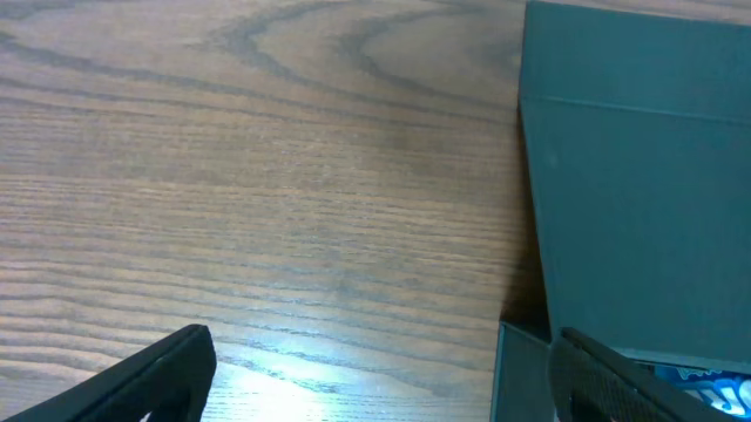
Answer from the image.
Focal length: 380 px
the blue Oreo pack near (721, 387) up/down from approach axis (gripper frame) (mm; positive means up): -121
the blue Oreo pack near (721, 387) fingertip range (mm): 253
